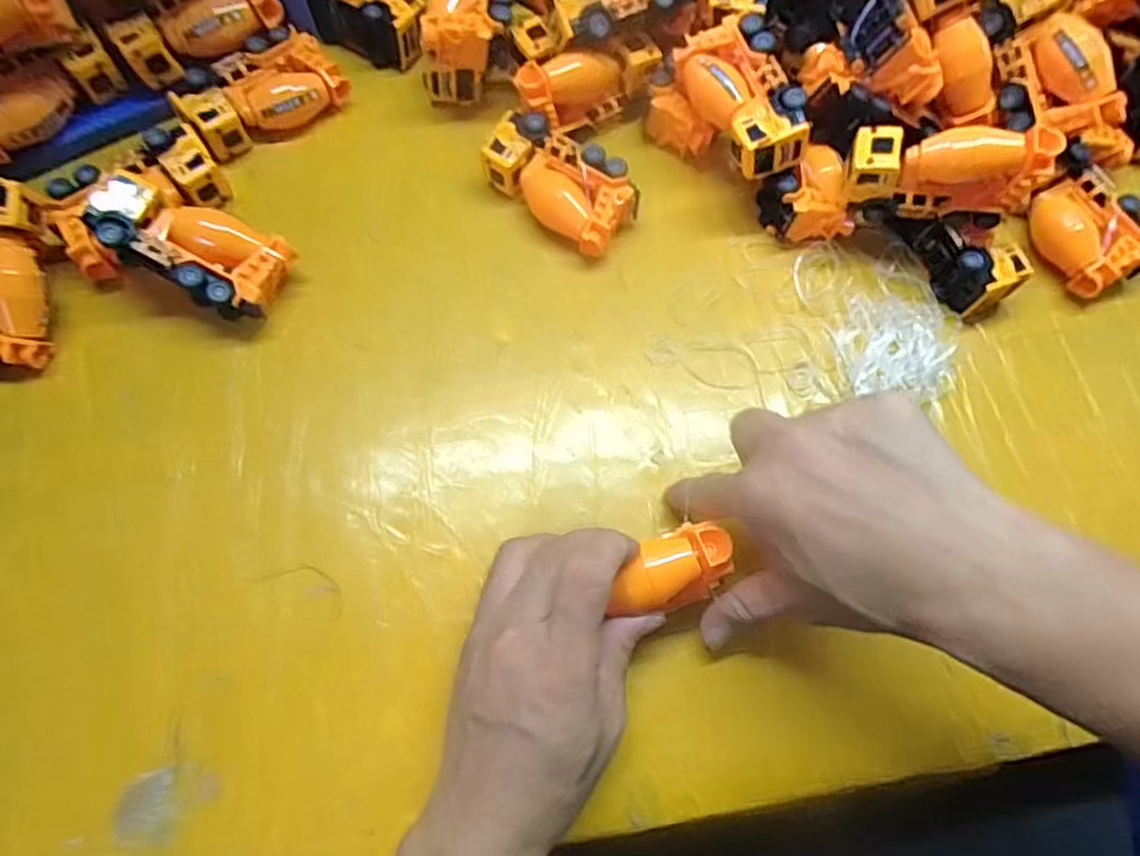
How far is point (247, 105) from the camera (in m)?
0.442
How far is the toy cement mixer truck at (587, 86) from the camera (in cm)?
45.8
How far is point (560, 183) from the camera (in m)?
0.422
